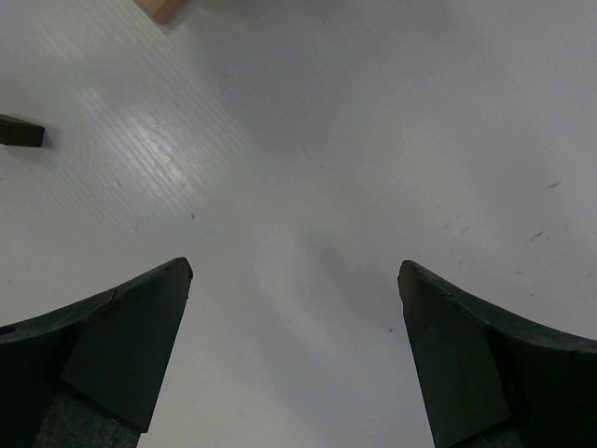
[request] Fingertips: closer than 130 millimetres to the small dark brown block at column 17, row 133? True or false?
[reply] false
